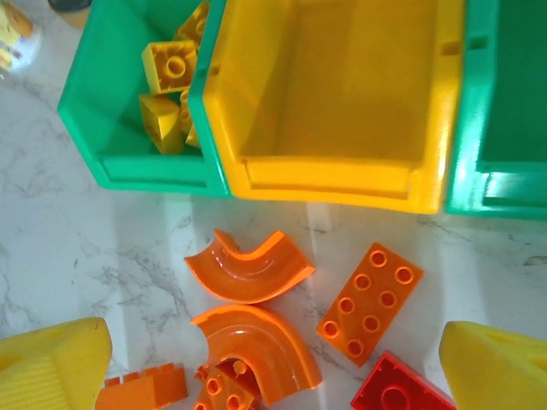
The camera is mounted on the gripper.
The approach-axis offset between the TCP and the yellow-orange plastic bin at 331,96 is 17.8 centimeters.
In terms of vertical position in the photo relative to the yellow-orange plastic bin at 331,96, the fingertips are further down.
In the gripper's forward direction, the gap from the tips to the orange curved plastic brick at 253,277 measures 10.7 centimeters.
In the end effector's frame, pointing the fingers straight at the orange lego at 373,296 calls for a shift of 5.4 centimeters to the right and 5.1 centimeters down.
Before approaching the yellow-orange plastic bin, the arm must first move 3.8 centimeters to the right and 4.5 centimeters up.
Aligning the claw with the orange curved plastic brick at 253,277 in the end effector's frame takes 1.4 centimeters to the left and 5.8 centimeters down.
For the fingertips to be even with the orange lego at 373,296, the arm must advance 7.9 centimeters.
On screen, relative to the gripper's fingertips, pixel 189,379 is lower.
